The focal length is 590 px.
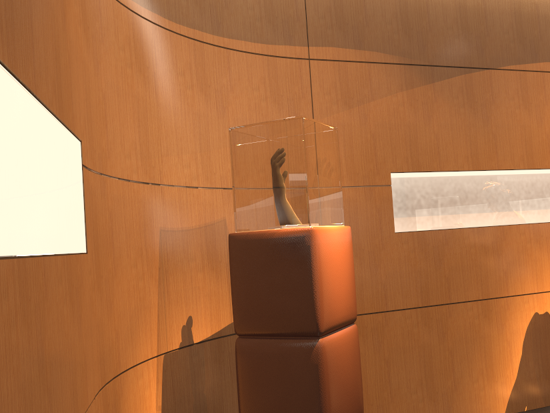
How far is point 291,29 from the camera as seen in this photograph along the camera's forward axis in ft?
12.4

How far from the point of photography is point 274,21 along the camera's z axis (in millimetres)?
3739

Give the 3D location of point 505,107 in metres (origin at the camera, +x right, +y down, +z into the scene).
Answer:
(1.70, -0.73, 4.31)

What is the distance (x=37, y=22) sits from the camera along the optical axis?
63.0 inches

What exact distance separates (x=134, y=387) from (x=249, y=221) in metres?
0.90

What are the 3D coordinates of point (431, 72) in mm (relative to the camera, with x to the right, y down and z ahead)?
(1093, -938, 4114)

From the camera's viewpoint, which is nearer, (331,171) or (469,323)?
(331,171)

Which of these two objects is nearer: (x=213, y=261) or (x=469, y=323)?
(x=213, y=261)

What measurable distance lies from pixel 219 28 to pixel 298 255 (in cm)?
160

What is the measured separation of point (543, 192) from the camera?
4.37m

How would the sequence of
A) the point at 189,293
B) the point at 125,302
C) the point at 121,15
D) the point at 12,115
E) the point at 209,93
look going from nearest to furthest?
the point at 12,115 < the point at 125,302 < the point at 121,15 < the point at 189,293 < the point at 209,93

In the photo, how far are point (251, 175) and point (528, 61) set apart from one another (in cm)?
277

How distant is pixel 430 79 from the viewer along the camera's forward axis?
13.5 ft

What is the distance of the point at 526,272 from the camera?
426cm

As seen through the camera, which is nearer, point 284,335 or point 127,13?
point 284,335

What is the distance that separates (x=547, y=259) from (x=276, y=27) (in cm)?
260

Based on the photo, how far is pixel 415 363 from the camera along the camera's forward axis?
3.90 metres

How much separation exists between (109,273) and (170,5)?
1549mm

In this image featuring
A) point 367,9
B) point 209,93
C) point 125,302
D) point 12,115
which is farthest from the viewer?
point 367,9

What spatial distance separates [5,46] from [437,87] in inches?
132

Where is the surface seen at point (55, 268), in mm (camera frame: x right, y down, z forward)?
(-594, 168, 1627)

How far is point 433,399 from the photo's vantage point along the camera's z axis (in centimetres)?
393

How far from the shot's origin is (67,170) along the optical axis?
1908mm
